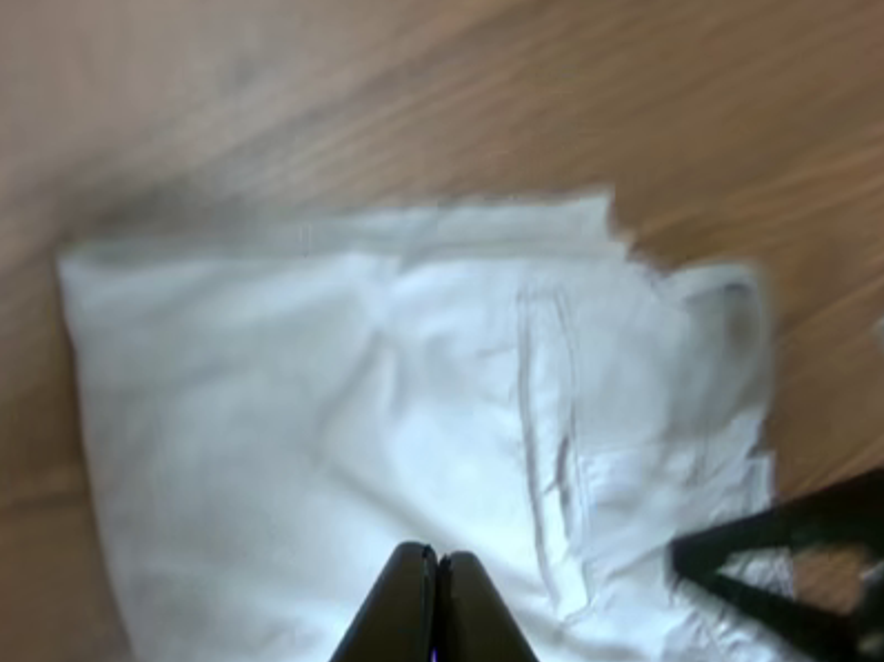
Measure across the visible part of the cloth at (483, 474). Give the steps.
Actual size: about 32.0 cm
Edges: (97, 516), (758, 445)
Size in the image = sqrt((758 - 97)^2 + (516 - 445)^2) = 665 px
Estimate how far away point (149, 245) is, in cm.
28.0
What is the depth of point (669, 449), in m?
0.365
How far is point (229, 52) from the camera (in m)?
0.284
